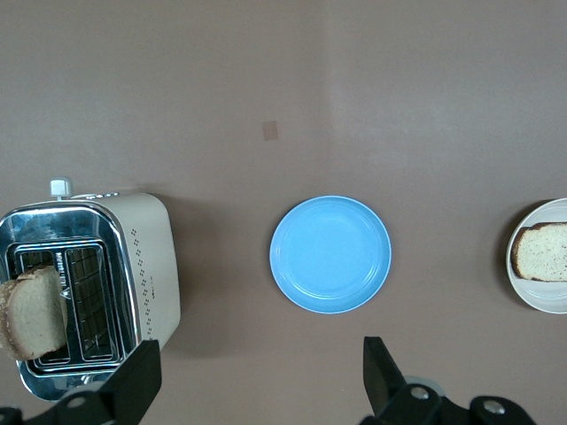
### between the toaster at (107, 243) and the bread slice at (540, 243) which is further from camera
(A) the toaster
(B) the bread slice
B

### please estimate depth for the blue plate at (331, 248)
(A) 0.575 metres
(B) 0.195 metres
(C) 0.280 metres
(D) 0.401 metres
A

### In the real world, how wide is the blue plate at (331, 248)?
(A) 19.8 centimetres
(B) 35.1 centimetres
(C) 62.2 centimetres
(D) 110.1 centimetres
A

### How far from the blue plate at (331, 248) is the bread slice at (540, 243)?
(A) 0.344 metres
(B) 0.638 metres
A

